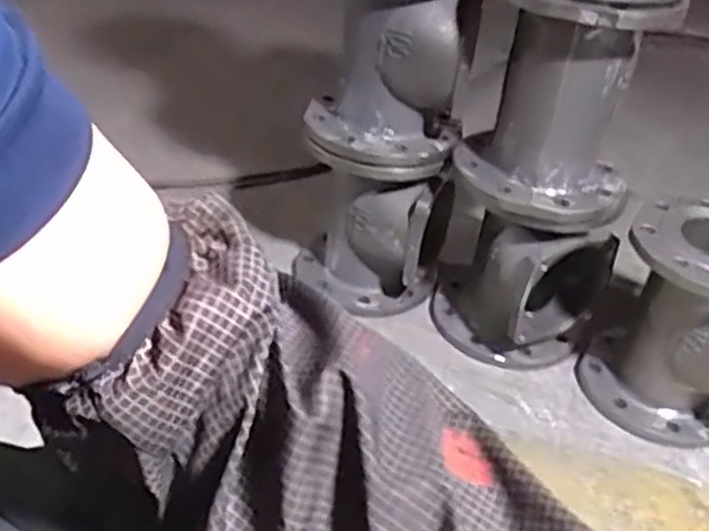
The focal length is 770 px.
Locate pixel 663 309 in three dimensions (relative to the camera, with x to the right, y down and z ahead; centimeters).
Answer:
(35.7, 5.1, 87.6)

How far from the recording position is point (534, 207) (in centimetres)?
88.6

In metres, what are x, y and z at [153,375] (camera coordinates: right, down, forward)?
(-0.060, 0.033, 0.229)

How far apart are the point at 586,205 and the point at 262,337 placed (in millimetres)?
702

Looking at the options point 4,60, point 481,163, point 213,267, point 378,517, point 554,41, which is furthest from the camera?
point 481,163

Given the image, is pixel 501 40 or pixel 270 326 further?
pixel 501 40

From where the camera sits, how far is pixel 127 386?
0.23 metres

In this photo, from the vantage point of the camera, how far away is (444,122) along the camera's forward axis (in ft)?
3.29

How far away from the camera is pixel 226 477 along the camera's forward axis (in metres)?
0.24

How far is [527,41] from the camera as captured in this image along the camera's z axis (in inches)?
34.53

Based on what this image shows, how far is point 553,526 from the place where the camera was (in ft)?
0.78

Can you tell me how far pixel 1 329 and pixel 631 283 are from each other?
1128 mm

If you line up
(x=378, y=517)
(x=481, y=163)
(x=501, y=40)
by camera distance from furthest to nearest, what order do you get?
(x=501, y=40) > (x=481, y=163) > (x=378, y=517)

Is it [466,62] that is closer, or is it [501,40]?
[466,62]

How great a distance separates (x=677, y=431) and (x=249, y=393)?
0.84 meters

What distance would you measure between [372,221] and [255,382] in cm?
81.0

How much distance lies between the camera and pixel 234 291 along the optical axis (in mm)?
242

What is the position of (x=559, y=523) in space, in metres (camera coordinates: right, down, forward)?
(0.064, 0.081, 0.236)

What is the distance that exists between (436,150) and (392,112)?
0.07 m

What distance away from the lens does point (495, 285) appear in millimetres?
975

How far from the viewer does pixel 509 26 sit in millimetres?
1359

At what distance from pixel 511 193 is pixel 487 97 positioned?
0.62m

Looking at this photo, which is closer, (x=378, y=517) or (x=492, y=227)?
(x=378, y=517)
